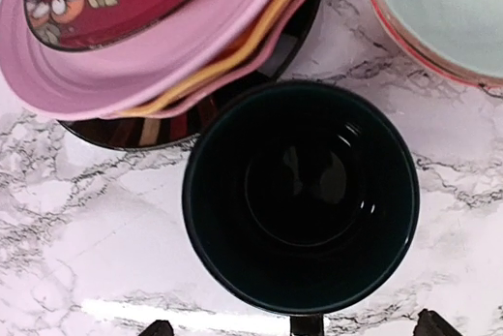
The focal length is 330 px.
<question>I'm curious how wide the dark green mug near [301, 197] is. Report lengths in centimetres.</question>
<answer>8.8 cm.</answer>
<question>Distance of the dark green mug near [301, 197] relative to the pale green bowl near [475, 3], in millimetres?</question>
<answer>149 mm.</answer>
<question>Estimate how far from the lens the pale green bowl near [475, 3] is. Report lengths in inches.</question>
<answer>5.7 in.</answer>
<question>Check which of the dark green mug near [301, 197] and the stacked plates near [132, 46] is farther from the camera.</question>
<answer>The dark green mug.</answer>
